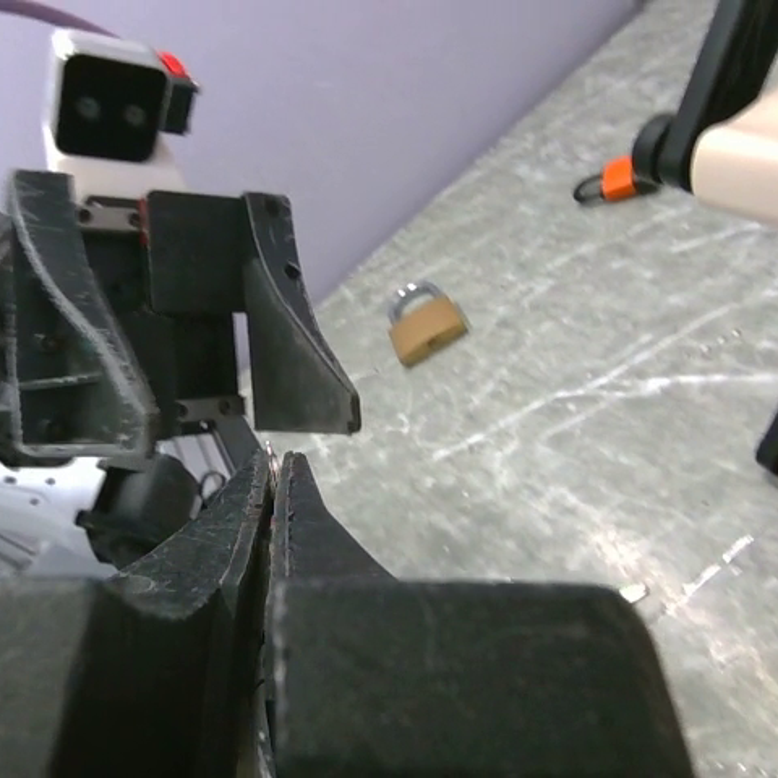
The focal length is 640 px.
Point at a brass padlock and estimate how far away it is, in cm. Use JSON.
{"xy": [420, 331], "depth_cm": 59.0}
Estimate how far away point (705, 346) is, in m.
0.425
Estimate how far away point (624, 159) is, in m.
0.558
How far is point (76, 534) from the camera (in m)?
0.463
